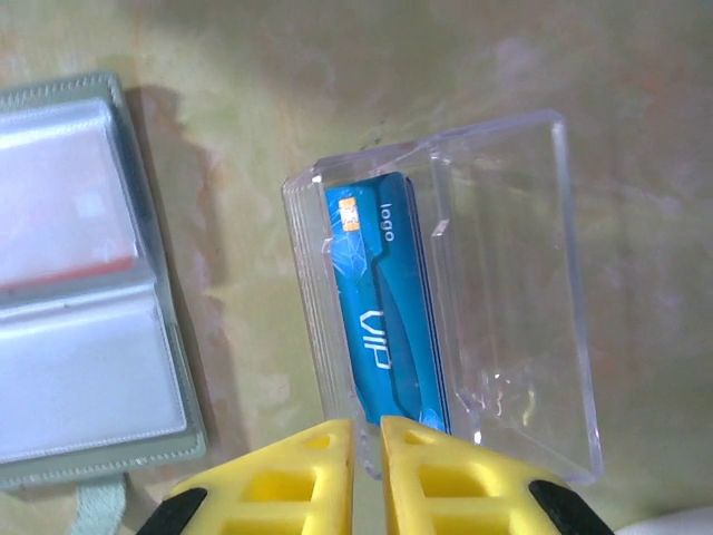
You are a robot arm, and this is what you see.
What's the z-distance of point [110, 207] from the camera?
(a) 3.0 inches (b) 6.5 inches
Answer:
b
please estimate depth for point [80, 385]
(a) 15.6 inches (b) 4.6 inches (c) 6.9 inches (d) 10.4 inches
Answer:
c
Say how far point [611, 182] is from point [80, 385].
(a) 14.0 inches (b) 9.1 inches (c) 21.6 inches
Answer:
b
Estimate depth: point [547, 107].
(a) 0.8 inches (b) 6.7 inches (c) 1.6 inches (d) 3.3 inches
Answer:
b
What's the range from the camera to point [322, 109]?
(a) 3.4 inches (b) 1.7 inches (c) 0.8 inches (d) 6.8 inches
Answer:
d
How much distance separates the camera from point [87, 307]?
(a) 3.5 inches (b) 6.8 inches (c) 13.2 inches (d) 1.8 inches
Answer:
b
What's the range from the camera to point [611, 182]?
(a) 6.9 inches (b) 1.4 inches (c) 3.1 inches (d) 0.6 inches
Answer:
a
